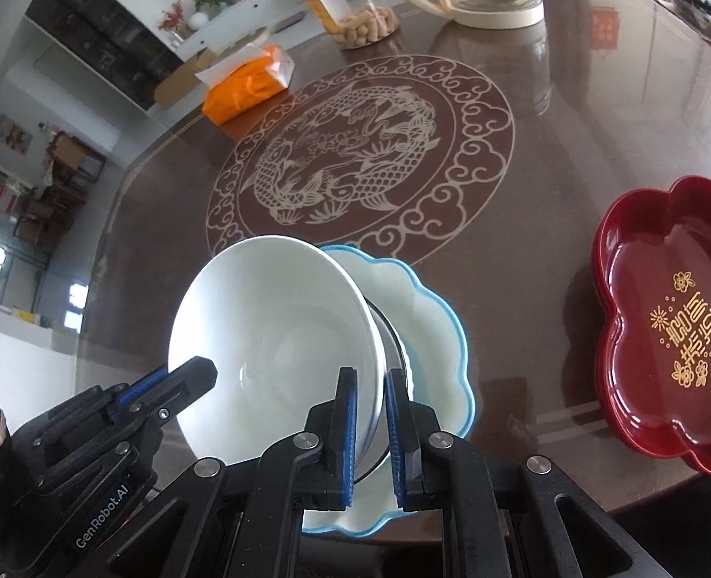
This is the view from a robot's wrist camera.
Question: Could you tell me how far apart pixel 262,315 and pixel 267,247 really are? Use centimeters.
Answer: I get 4.0 cm.

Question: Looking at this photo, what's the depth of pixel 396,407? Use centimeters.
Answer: The camera is 9.5 cm from pixel 396,407.

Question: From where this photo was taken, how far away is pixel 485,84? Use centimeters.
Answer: Around 26.3 cm.

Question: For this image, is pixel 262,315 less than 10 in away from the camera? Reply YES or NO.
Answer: YES

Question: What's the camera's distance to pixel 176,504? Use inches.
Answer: It's 2.0 in away.

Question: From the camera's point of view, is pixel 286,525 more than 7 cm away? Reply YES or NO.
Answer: NO

